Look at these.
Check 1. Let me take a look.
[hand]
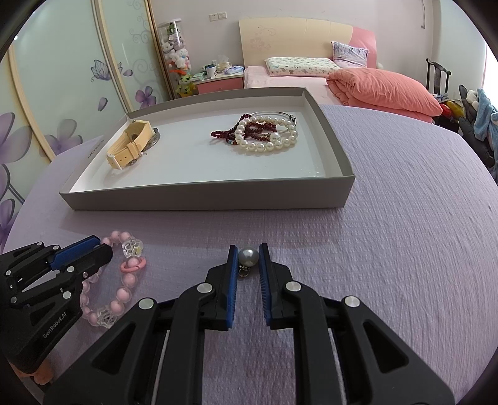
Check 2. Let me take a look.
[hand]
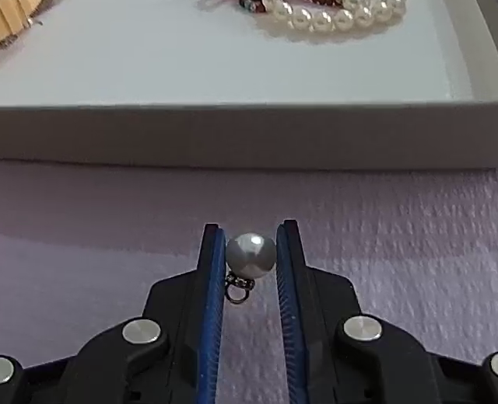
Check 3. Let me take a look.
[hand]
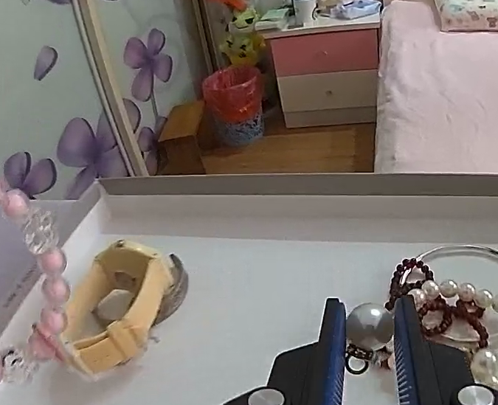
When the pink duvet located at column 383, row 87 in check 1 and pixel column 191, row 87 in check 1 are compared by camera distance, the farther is pixel column 191, row 87 in check 1.
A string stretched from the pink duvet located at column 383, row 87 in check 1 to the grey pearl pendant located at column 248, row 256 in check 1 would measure 43.8 inches.
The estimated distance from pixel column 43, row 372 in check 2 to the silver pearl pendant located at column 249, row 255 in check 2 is 2.5 inches.
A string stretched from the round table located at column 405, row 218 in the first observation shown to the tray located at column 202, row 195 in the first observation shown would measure 6.8 inches.
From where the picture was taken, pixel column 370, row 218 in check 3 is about 10.7 inches away.
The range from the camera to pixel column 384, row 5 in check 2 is 7.7 inches.
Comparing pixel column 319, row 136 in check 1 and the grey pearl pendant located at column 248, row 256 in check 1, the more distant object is pixel column 319, row 136 in check 1.
